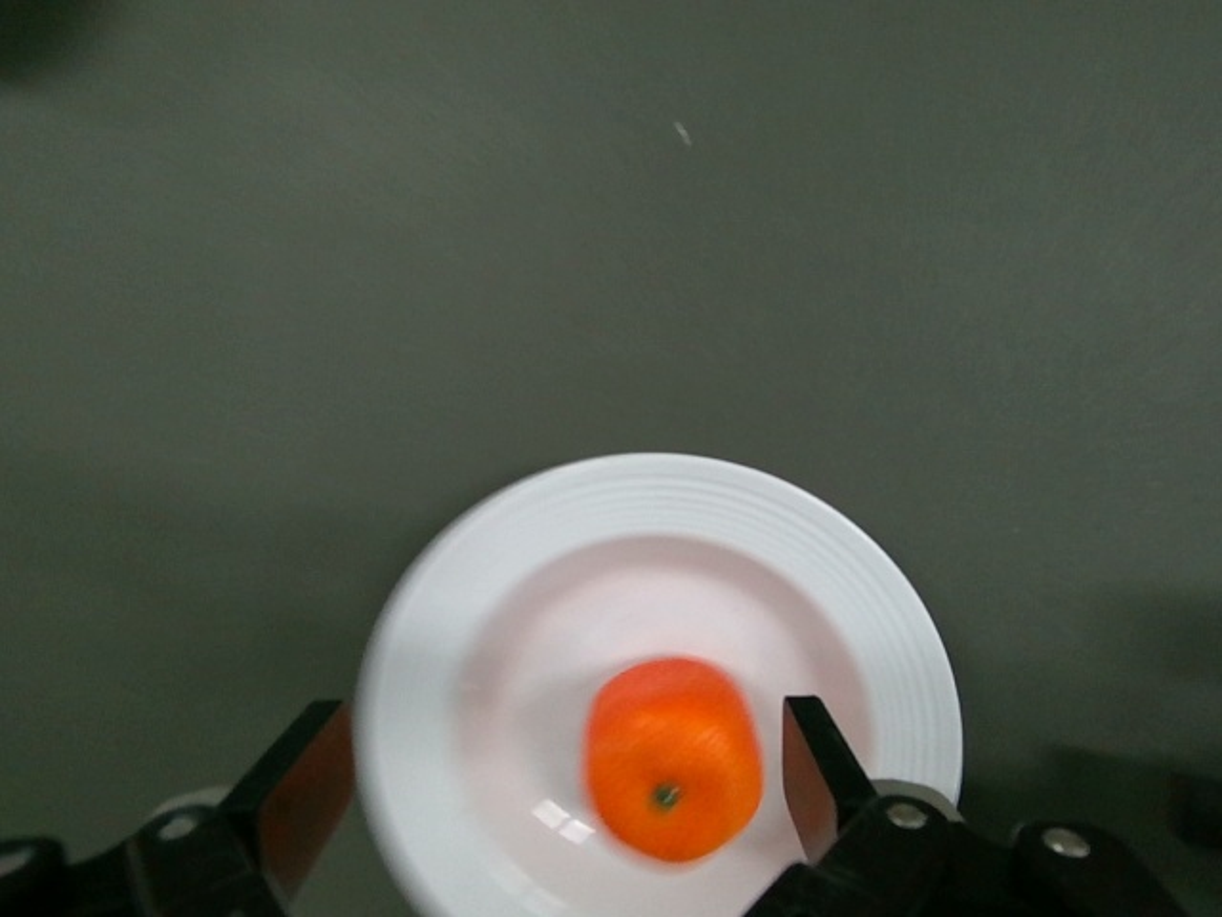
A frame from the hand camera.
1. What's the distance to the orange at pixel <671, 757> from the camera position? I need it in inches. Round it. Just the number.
10
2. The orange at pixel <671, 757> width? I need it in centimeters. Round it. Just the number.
6
